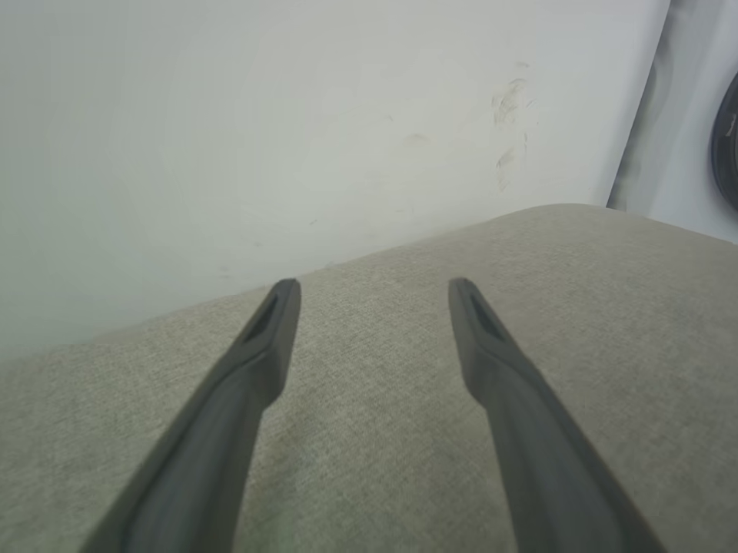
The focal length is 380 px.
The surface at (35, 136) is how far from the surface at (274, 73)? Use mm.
My estimate is 201 millimetres.
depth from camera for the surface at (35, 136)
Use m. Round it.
The depth is 0.28 metres.
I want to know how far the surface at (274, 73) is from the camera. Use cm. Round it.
About 36 centimetres.
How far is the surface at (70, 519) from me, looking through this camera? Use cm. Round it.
12 centimetres or so.
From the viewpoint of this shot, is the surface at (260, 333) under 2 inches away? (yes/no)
No
